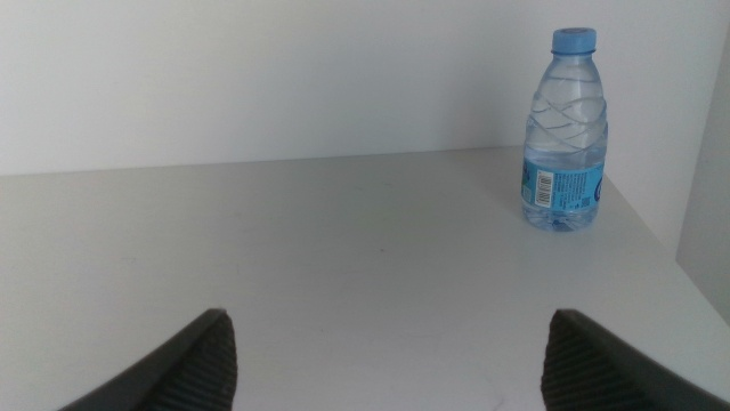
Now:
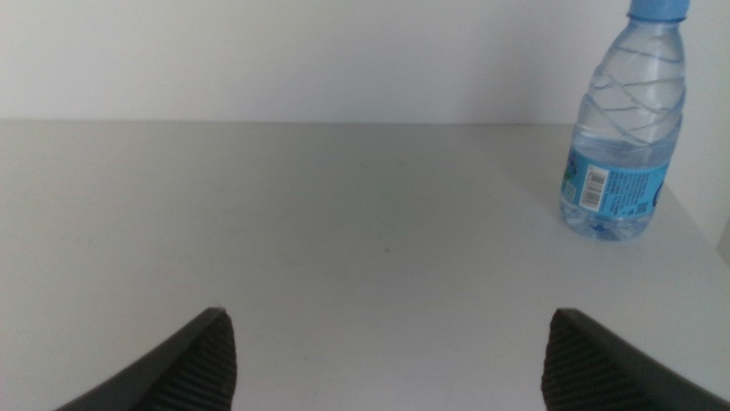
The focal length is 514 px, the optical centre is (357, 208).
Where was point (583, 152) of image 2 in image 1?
[533, 161]
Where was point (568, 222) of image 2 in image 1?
[530, 220]
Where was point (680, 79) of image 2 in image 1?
[599, 95]
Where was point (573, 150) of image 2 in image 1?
[525, 160]
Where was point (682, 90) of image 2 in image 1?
[603, 104]
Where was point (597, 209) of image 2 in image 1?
[549, 205]
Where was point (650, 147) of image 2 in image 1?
[584, 151]
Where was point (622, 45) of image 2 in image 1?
[551, 74]
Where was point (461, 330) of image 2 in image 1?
[446, 309]
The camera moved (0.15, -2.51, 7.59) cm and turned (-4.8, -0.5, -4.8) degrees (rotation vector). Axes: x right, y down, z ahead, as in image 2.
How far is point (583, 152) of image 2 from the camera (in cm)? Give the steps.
Match in image 1: (533, 161)
Lens distortion: small
With the camera's turn undone = (533, 161) rotated by (4.8, 0.5, 4.8) degrees = (545, 132)
Shift in x = 545 - 583 = -38 px
Pixels from centre = 545 - 357 = 188 px
Depth = (focal length * move right - pixels from centre * move ahead) / shift = (514 * 0.15 - 188 * 7.59) / (-38) = (77.1 - 1426.92) / (-38) = -1349.82 / (-38) = 35.5 cm
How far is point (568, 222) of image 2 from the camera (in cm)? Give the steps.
Match in image 1: (530, 220)
Lens distortion: small
With the camera's turn undone = (530, 220) rotated by (4.8, 0.5, 4.8) degrees = (535, 192)
Shift in x = 535 - 568 = -33 px
Pixels from centre = 535 - 357 = 178 px
Depth = (focal length * move right - pixels from centre * move ahead) / shift = (514 * 0.15 - 178 * 7.59) / (-33) = (77.1 - 1351.02) / (-33) = -1273.92 / (-33) = 38.6 cm
